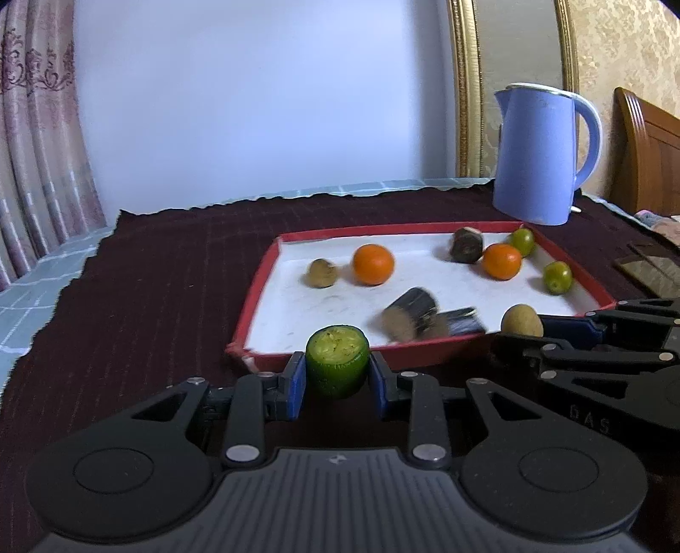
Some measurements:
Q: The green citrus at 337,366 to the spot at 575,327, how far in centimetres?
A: 13.6
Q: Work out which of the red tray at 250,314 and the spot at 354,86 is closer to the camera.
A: red tray at 250,314
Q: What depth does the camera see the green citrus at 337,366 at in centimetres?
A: 13.8
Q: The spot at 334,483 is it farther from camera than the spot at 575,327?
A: No
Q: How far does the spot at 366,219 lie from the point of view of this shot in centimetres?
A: 47.6
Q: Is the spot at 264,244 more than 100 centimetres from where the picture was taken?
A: No
